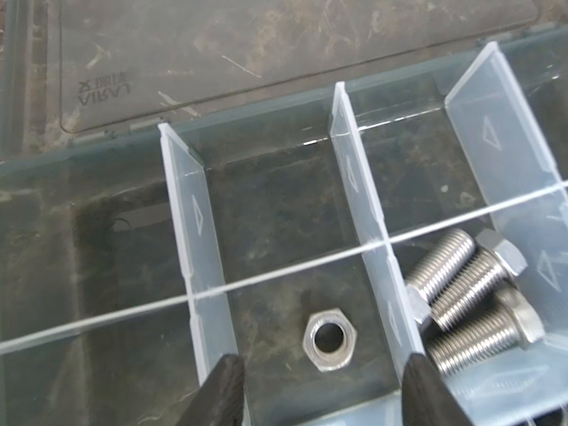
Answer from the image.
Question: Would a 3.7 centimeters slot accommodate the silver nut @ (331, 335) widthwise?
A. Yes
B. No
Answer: A. Yes

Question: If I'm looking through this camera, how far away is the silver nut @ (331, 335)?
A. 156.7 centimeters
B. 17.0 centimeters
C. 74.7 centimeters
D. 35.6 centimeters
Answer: B. 17.0 centimeters

